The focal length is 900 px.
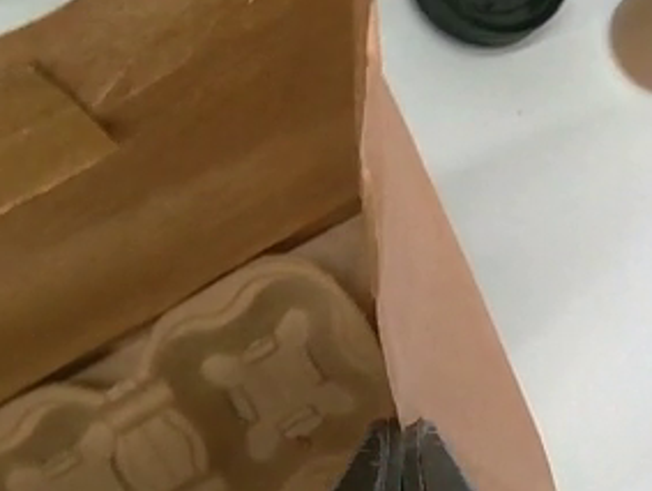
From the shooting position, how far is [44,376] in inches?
14.80

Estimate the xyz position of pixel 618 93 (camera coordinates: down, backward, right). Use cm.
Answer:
(-9.1, -53.5, 17.5)

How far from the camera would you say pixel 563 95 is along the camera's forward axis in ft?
1.733

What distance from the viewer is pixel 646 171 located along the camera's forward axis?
1.742 feet

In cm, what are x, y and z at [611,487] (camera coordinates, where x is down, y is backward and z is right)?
(14.0, -49.8, 16.5)

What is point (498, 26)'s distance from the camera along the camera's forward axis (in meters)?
0.492

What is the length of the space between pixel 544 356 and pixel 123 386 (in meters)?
0.241

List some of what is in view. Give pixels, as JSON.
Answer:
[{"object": "bag", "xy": [10, 233]}, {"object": "carrier", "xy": [137, 450]}]

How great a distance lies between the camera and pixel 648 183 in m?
0.530

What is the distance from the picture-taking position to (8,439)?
0.373 metres

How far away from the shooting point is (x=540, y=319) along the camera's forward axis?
0.506m

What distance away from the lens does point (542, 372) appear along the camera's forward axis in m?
0.501
